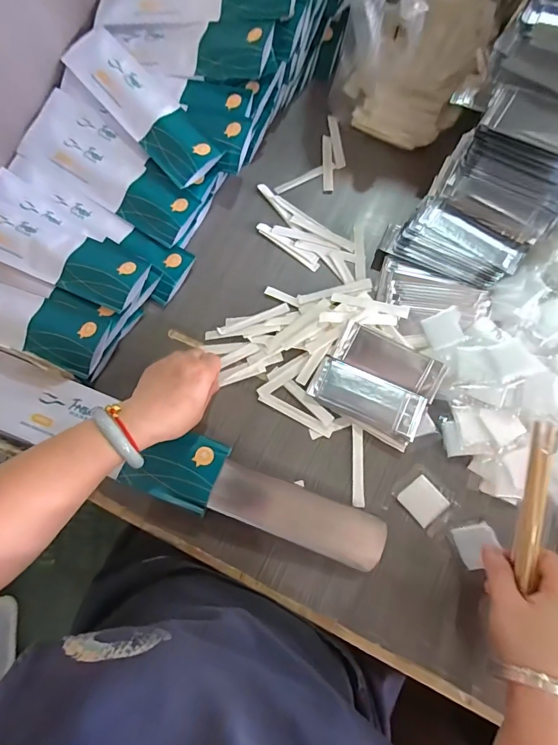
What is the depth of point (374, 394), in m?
0.454
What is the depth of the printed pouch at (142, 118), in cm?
53.9
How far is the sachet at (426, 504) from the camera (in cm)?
44.1
